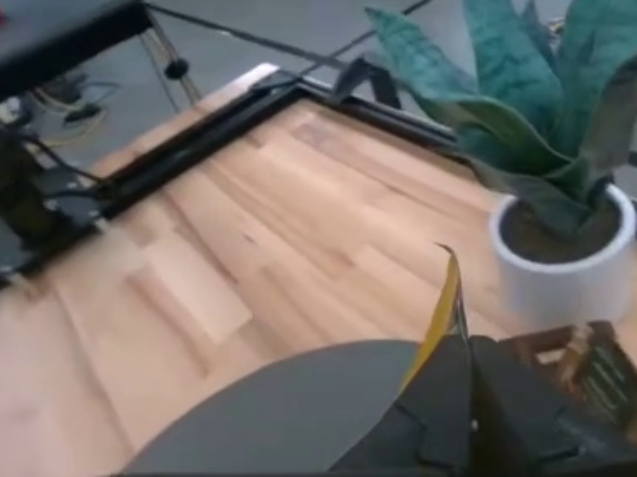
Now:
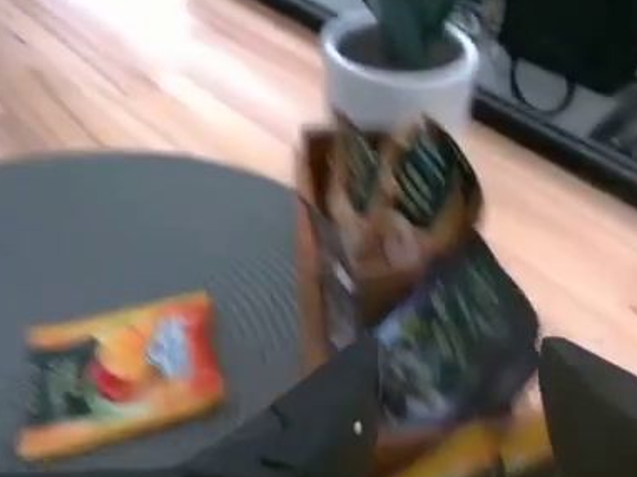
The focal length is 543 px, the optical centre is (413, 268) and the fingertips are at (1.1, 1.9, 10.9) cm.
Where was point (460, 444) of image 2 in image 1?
out of view
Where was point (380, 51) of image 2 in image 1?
[541, 231]
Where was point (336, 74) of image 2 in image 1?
[508, 270]
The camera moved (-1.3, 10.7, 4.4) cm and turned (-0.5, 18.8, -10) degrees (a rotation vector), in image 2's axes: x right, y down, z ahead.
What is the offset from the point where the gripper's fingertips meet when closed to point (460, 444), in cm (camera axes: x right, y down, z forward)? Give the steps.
Same point in image 1: out of view, so can't triangulate
Estimated depth ~ 17.0 cm
Right of the camera = (x - centre x) * depth / focal length = (460 - 413) * 17.0 / 543 = 1.5 cm
Down from the camera = (y - centre y) * depth / focal length = (444 - 268) * 17.0 / 543 = 5.5 cm
From the fingertips = (right, down, depth) - fingertips = (1.5, 5.5, 17.0) - (1.1, 1.9, 10.9) = (0.4, 3.6, 6.1) cm
Between the fingers? no
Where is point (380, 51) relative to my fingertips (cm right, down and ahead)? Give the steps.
Same point in image 1: (541, 231)
Lens distortion: small
Corrected for the turn = (541, 231) rotated by (0.5, -18.8, 10) degrees = (366, 234)
Shift in y = 234 - 51 = 183 px
Pixels from centre = 234 - 268 = -34 px
Depth = (focal length * move down - pixels from centre * move ahead) / shift = (543 * 10.7 - (-34) * 4.4) / 183 = (5810.1 - (-149.6)) / 183 = 5959.7 / 183 = 32.6 cm
Right of the camera = (x - centre x) * depth / focal length = (380 - 413) * 32.6 / 543 = -2.0 cm
Down from the camera = (y - centre y) * depth / focal length = (51 - 268) * 32.6 / 543 = -13.0 cm
From the fingertips = (right, down, depth) - fingertips = (-2.0, -13.0, 32.6) - (1.1, 1.9, 10.9) = (-3.1, -14.9, 21.7) cm
Between the fingers? no
